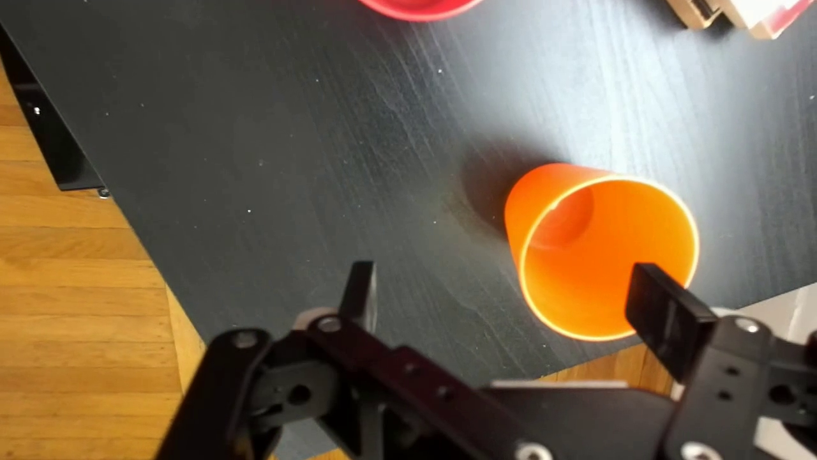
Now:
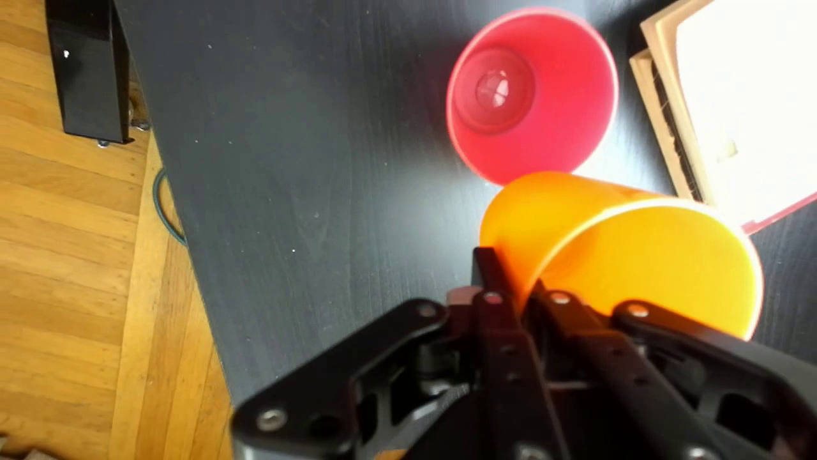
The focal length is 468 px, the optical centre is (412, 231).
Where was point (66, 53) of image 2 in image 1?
[37, 110]
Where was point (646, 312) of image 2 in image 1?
on the gripper
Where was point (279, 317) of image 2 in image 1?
[260, 291]
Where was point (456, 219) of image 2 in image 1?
[417, 124]
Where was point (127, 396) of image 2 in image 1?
hidden
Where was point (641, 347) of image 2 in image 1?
on the gripper
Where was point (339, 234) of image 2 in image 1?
[292, 178]
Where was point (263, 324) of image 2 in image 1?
[245, 304]
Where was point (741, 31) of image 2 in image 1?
out of view
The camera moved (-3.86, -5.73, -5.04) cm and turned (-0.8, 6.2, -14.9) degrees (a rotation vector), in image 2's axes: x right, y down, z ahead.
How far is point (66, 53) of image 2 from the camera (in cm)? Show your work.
In image 1: (37, 110)
Lens distortion: small
Corrected for the turn = (37, 110) rotated by (0.8, -6.2, 14.9) degrees = (-5, -18)
Shift in x = -5 - 66 = -71 px
Pixels from centre = -5 - 412 = -417 px
Depth = (focal length * move right - pixels from centre * move ahead) / shift = (468 * (-3.86) - (-417) * (-5.04)) / (-71) = (-1806.48 - 2101.68) / (-71) = -3908.16 / (-71) = 55.0 cm
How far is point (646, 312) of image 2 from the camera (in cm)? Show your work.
In image 1: it moves with the camera, so can't triangulate
Depth: about 11.9 cm
